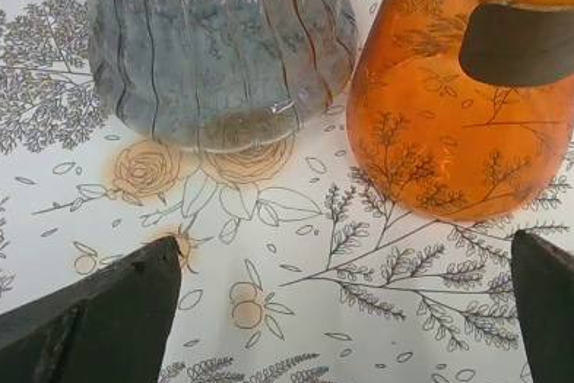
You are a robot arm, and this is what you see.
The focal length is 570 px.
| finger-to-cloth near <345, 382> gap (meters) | 0.065 |
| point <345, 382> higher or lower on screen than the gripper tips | lower |
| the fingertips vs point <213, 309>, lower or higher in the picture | higher |
